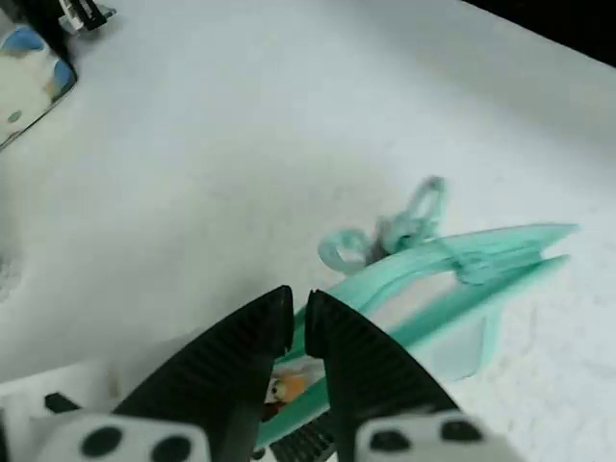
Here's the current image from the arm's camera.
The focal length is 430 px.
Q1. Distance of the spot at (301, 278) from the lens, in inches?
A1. Around 14 inches

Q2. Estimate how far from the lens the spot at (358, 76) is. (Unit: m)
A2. Around 0.42 metres

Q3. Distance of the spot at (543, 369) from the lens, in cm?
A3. Around 31 centimetres

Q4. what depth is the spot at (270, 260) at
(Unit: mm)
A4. Around 356 millimetres

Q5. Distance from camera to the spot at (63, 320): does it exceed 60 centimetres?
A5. No

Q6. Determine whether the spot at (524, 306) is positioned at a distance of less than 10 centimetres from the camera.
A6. No

